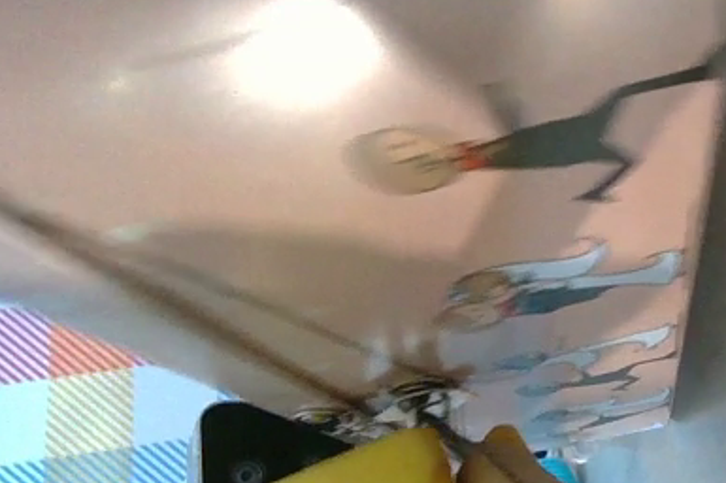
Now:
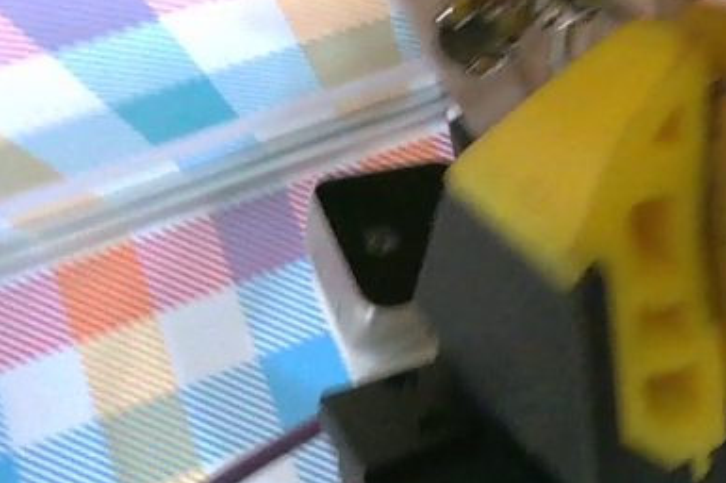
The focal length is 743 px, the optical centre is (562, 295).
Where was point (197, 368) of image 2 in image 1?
[155, 430]
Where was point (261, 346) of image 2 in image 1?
hidden
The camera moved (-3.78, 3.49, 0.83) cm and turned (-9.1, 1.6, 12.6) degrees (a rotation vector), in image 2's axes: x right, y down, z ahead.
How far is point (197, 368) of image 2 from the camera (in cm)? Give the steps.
Match in image 1: (155, 430)
Lens distortion: small
Without the rotation = (155, 430) rotated by (9.1, -1.6, -12.6) degrees = (165, 399)
Disparity in x = 165 - 197 = -32 px
Pixels from centre = 165 - 562 = -397 px
Depth = (focal length × move right - pixels from centre × move ahead) / disparity = (743 × (-3.78) - (-397) × 0.83) / (-32) = (-2808.54 - (-329.51)) / (-32) = -2479.03 / (-32) = 77.5 cm
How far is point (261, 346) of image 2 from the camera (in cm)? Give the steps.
Match in image 1: hidden, so can't triangulate
Estimated depth ≈ 79.8 cm
